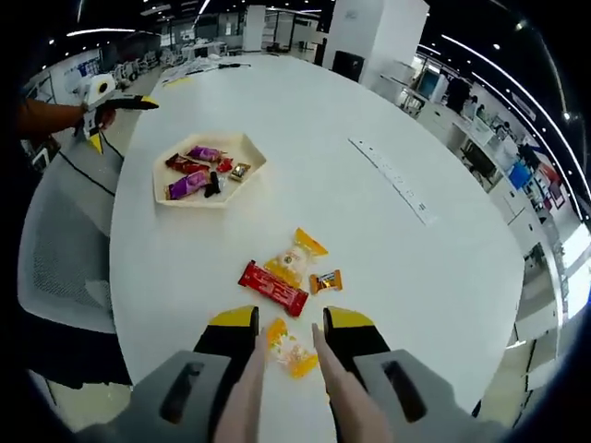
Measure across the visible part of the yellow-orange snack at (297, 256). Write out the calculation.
True span: about 6.6 cm
Opposite edges: (280, 278), (312, 239)
Apparent span = sqrt((312 - 280)^2 + (278 - 239)^2) = 50 px
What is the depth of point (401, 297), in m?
0.248
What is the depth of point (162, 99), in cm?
54.9
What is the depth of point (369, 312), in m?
0.231
